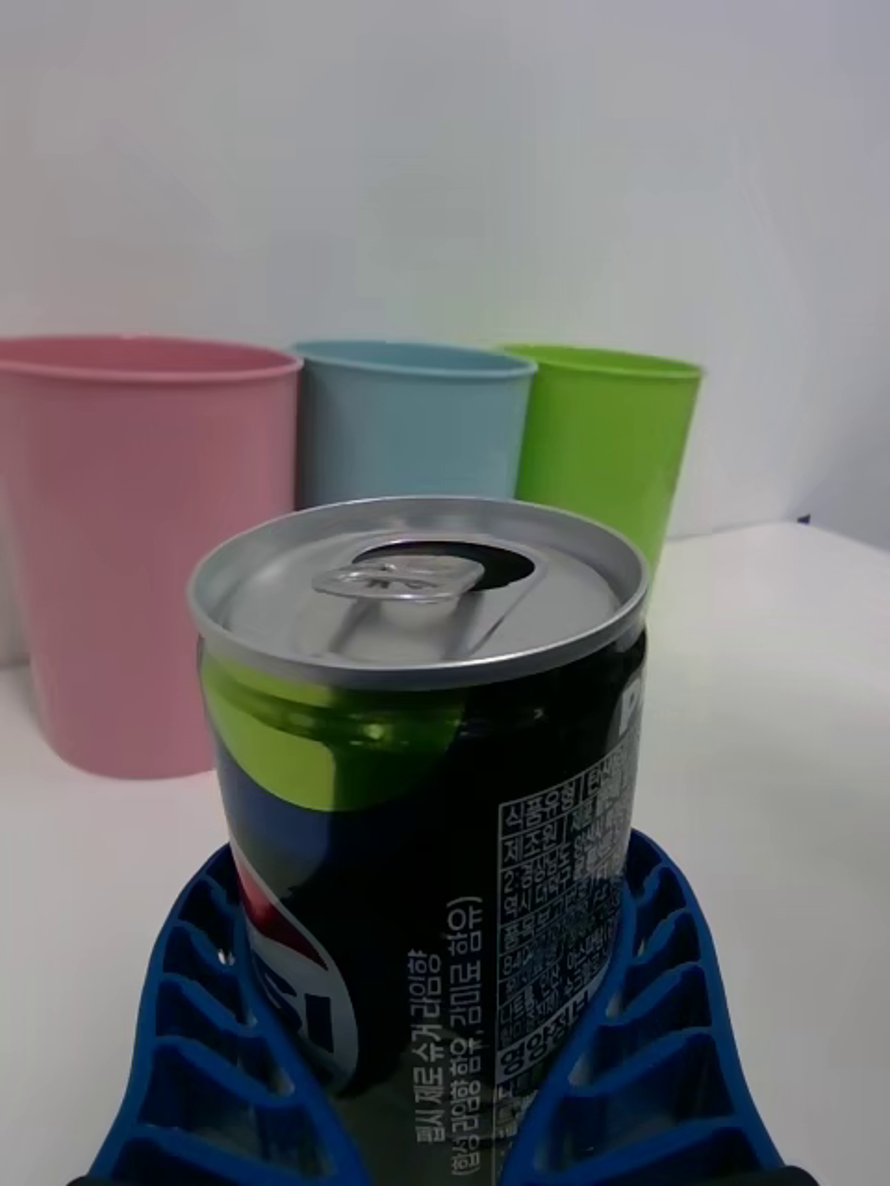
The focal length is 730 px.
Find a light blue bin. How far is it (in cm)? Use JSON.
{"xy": [356, 417], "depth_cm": 42.3}
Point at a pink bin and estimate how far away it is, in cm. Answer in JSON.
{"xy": [110, 479], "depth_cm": 33.8}
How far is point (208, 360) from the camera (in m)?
0.459
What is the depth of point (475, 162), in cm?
53.3
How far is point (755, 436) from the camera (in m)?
0.870
